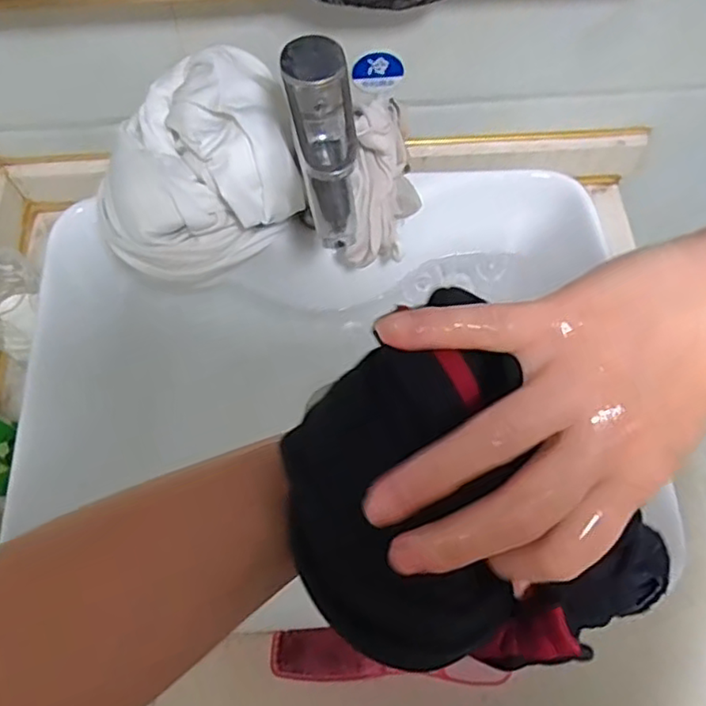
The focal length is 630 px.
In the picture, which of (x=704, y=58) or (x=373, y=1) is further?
(x=704, y=58)

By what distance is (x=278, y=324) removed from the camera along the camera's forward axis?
61.3cm

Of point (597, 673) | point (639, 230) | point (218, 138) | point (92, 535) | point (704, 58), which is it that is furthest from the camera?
point (639, 230)

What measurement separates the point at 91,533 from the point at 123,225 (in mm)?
331

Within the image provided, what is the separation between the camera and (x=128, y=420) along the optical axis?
53.2 centimetres

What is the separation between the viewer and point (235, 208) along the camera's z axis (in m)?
0.483

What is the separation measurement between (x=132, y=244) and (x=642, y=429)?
41.7cm

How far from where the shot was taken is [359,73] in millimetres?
595

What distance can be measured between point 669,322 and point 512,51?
490 millimetres

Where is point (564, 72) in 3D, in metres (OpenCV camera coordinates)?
(0.209, -0.276, 0.625)

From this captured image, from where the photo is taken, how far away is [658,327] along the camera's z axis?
8.14 inches

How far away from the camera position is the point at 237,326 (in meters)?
0.599

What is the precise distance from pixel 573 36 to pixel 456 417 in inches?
20.28

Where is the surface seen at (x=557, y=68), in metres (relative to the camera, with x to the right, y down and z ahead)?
(0.200, -0.279, 0.621)

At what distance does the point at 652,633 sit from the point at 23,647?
1.718 feet

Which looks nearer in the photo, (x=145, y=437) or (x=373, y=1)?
(x=373, y=1)

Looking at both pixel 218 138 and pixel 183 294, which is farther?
pixel 183 294

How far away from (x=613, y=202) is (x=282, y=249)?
1.269ft

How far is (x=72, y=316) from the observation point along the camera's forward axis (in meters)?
0.517

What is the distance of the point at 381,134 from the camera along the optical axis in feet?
1.538

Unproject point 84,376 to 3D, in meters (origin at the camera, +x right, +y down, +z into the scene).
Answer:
(-0.217, 0.019, 0.513)

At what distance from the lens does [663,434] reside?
202 mm

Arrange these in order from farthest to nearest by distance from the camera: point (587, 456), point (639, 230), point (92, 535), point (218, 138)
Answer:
point (639, 230), point (218, 138), point (92, 535), point (587, 456)
